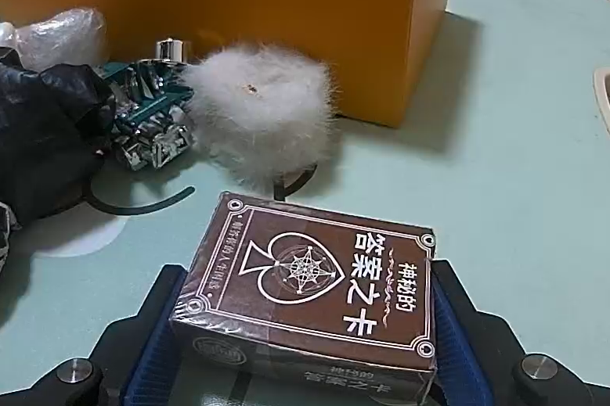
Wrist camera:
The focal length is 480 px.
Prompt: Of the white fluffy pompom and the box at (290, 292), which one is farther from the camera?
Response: The white fluffy pompom.

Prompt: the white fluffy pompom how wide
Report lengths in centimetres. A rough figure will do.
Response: 5 cm.

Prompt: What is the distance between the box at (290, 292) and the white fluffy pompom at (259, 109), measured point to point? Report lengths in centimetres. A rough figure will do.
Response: 7 cm.

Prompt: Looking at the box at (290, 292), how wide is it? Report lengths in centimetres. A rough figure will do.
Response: 5 cm.

